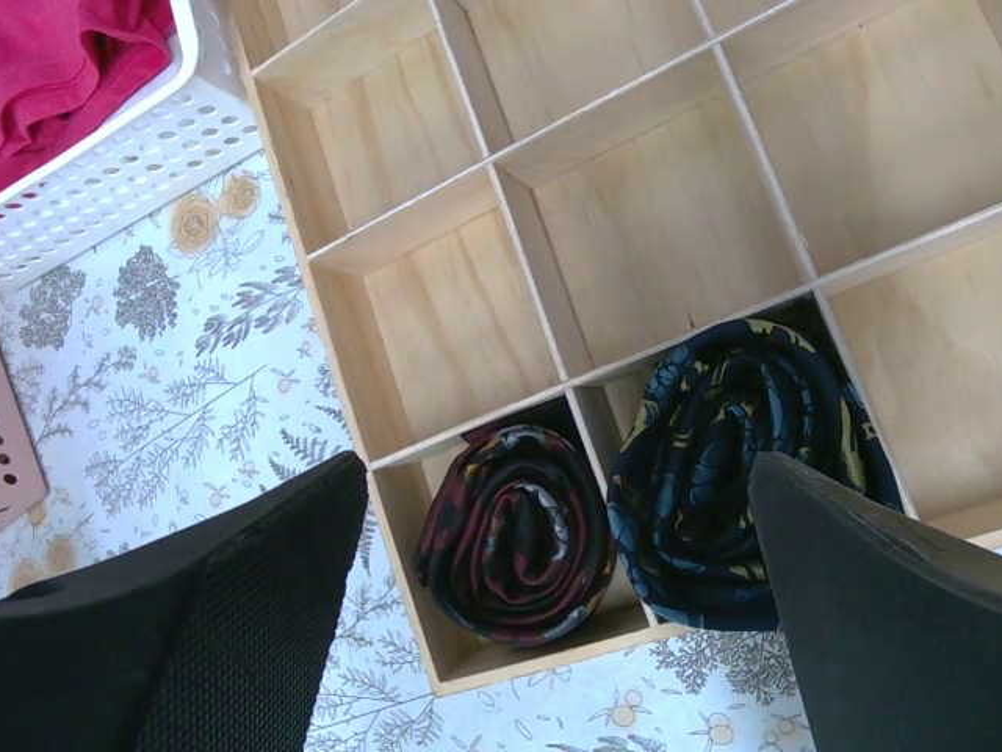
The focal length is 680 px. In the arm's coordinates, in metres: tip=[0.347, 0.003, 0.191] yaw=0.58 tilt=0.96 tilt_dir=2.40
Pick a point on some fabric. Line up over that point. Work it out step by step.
Fabric: at (749, 395)
Going straight down, the gripper lands at: (671, 443)
Offset right in the image ≈ 0.030 m
Offset up in the image ≈ 0.019 m
Image right, in the arm's axes = (cos(yaw), sin(yaw)) = (cos(0.58), sin(0.58)) = (0.836, 0.548)
Image up, in the arm's axes = (-sin(yaw), cos(yaw)) = (-0.548, 0.836)
Move = offset right · image right + offset up · image up = 0.030 · (0.836, 0.548) + 0.019 · (-0.548, 0.836) = (0.015, 0.032) m
Goal = tip + move = (0.347, 0.003) + (0.015, 0.032) = (0.362, 0.035) m
Distance to move = √(0.015² + 0.032²) = 0.035 m
Lined up to begin with (within 0.02 m)? 0.035 ≥ 0.02, so no
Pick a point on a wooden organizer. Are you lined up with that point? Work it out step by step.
Wooden organizer: at (587, 173)
Going straight down, the gripper lands at: (671, 443)
Offset right in the image ≈ -0.049 m
Offset up in the image ≈ 0.133 m
Image right, in the arm's axes = (cos(yaw), sin(yaw)) = (cos(0.58), sin(0.58)) = (0.836, 0.548)
Image up, in the arm's axes = (-sin(yaw), cos(yaw)) = (-0.548, 0.836)
Move = offset right · image right + offset up · image up = -0.049 · (0.836, 0.548) + 0.133 · (-0.548, 0.836) = (-0.114, 0.084) m
Goal = tip + move = (0.347, 0.003) + (-0.114, 0.084) = (0.233, 0.087) m
Distance to move = √((-0.114)² + 0.084²) = 0.142 m
Lined up (within 0.02 m)? 0.142 ≥ 0.02, so no
